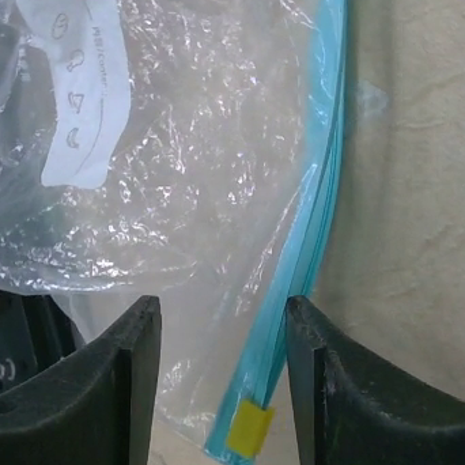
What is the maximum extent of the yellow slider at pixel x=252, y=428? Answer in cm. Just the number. 1.6
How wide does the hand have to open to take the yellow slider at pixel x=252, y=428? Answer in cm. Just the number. 1.1
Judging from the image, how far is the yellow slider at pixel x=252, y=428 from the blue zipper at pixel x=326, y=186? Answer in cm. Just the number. 7.6
